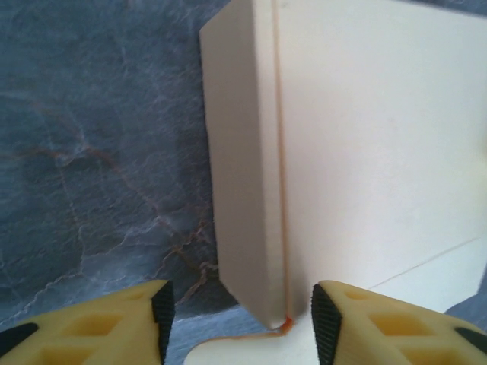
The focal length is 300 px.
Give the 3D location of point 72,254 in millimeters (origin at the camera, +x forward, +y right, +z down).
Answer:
(101, -57, 24)

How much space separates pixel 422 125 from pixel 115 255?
128 millimetres

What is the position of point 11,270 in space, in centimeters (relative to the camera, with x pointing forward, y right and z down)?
(9.3, -7.2, 2.8)

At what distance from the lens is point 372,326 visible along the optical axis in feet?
0.210

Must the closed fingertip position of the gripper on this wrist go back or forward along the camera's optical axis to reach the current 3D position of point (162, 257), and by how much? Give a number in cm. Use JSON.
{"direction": "forward", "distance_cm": 2.3}

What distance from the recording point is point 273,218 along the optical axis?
88mm

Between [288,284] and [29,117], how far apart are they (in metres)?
0.095

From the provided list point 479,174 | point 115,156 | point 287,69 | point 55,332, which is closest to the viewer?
point 55,332

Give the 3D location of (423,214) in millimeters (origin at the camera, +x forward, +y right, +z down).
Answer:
(128, 80, 14)

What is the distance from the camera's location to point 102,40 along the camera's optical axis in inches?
3.83

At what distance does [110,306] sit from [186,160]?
0.060 m

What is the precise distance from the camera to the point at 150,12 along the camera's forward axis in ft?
0.338

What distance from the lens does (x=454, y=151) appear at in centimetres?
13.3

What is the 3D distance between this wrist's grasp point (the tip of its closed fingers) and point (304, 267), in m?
0.021

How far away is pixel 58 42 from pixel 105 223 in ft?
0.197

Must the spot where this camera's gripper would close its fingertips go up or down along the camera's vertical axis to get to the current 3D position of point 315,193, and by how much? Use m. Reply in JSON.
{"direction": "up", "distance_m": 0.031}

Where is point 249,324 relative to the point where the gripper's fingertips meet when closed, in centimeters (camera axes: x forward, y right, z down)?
(4.6, 0.3, 3.2)

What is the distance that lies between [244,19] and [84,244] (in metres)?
0.089

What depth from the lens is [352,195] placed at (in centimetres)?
10.3

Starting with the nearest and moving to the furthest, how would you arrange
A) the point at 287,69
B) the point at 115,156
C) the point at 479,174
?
the point at 287,69, the point at 115,156, the point at 479,174

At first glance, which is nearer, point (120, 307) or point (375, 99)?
point (120, 307)

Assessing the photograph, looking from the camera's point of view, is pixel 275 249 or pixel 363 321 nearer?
pixel 363 321

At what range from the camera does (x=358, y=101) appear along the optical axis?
9.8 cm

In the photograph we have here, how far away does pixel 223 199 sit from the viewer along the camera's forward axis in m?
0.112

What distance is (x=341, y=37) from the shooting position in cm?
9.0

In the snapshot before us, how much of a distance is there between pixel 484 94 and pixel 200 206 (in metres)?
0.139

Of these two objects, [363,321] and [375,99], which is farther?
[375,99]
